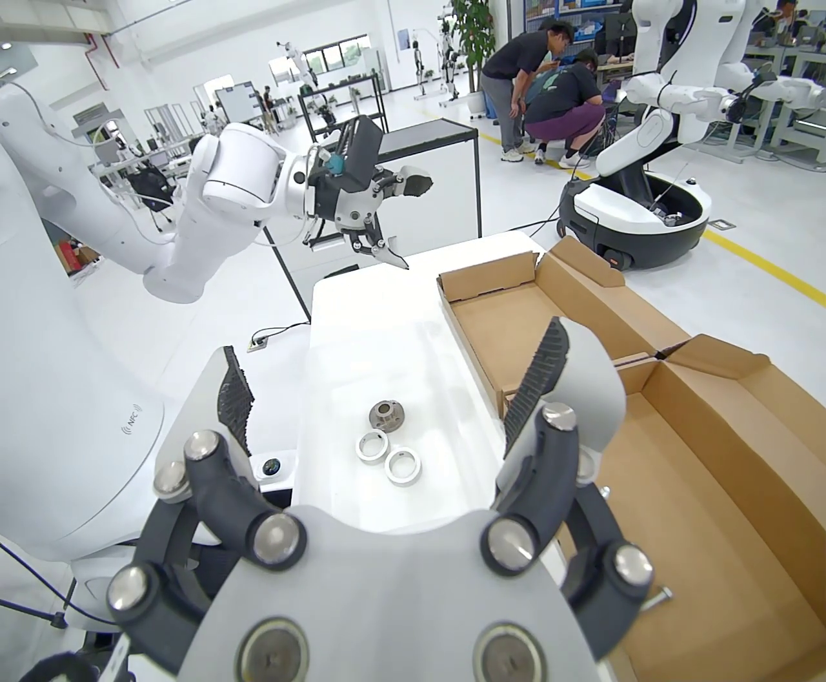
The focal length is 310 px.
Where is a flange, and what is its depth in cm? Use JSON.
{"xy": [388, 415], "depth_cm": 46.7}
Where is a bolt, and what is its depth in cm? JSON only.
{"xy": [655, 599], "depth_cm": 26.1}
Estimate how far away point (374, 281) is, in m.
0.81
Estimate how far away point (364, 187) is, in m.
0.32
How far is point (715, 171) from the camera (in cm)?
229.0
